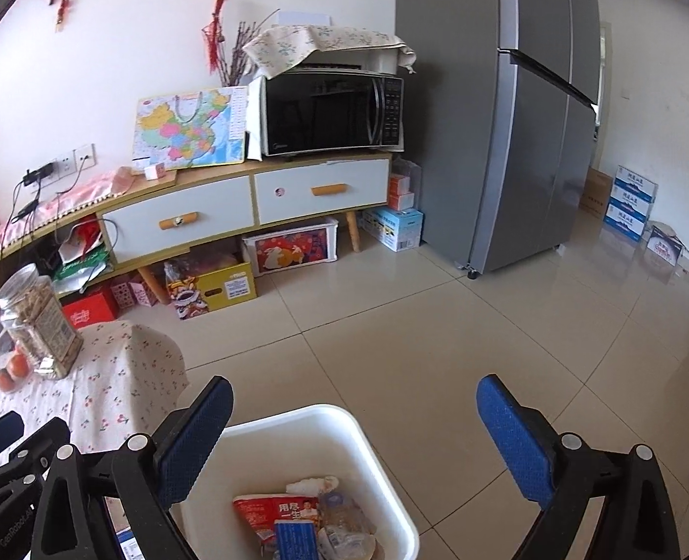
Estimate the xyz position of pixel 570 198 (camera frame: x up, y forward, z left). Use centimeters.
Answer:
(41.3, 112.3, -108.8)

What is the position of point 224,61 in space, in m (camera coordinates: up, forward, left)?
(0.754, 0.773, 0.418)

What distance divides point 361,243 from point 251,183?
0.57 m

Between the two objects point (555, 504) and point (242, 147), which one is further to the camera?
point (242, 147)

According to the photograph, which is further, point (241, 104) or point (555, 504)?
point (241, 104)

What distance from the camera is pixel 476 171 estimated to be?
2.918 ft

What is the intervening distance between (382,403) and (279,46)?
943 mm

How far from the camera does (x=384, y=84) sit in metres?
0.80

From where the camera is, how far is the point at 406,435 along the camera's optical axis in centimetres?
56.6

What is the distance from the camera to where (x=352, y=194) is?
1.03 metres

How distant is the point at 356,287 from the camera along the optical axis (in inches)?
39.85

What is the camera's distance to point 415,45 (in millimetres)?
896

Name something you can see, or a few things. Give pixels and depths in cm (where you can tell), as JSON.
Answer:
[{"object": "crumpled clear cup", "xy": [352, 539]}, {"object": "blue carton", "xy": [300, 554]}, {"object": "red wrapper", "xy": [274, 510], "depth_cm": 36.6}]

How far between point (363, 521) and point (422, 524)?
0.499 ft

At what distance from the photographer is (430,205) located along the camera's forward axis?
114.1cm

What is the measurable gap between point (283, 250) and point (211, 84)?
26.68 inches

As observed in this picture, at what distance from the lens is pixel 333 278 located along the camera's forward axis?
3.463 feet

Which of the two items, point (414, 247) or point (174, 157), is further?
point (414, 247)
